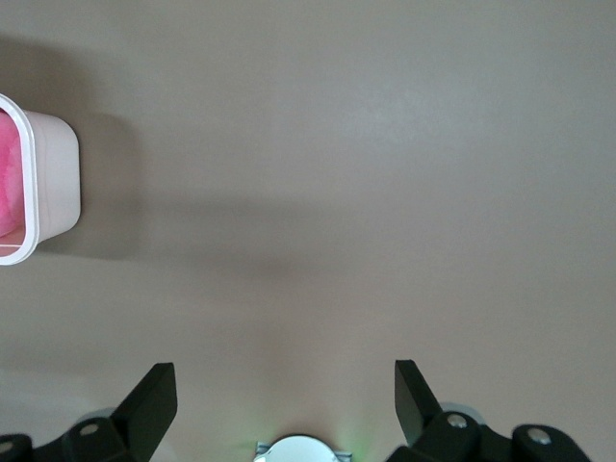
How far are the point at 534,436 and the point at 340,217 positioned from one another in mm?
536

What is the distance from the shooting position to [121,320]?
0.696 metres

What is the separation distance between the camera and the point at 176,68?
0.589 meters

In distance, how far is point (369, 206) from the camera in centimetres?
61.7

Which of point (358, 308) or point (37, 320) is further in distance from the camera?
point (37, 320)

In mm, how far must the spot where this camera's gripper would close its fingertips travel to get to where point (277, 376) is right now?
578

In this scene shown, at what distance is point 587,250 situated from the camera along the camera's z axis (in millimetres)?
607

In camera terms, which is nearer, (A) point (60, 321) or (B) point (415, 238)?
(B) point (415, 238)

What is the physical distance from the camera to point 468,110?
57.3cm

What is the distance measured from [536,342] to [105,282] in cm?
78.1

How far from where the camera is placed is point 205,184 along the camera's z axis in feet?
2.059

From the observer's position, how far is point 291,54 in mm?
573

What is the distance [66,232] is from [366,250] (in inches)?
21.05

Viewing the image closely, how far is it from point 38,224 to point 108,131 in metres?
0.195

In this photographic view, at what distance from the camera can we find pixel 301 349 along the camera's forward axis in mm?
683

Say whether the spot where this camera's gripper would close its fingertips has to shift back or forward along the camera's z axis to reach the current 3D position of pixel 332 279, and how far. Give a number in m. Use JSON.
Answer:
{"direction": "forward", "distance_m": 0.485}

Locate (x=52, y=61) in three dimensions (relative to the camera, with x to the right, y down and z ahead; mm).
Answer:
(-419, -279, 599)

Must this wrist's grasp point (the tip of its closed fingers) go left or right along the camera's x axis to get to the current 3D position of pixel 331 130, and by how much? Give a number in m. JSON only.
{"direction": "right", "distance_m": 0.045}

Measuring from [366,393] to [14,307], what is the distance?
68.8 centimetres

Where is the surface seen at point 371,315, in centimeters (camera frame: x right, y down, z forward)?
(10.7, 14.6, 65.8)

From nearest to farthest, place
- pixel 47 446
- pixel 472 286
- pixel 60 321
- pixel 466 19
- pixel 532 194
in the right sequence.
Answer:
pixel 47 446, pixel 466 19, pixel 532 194, pixel 472 286, pixel 60 321

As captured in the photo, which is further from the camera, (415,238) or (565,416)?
(565,416)

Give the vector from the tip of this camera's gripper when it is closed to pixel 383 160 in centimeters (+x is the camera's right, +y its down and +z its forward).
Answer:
(12.9, -17.6, 43.5)

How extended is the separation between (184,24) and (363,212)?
0.408 meters

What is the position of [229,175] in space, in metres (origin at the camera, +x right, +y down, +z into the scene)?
(-0.135, -0.095, 0.622)

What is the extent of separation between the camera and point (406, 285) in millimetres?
642

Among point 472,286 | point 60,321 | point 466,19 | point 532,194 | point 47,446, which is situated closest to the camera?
point 47,446
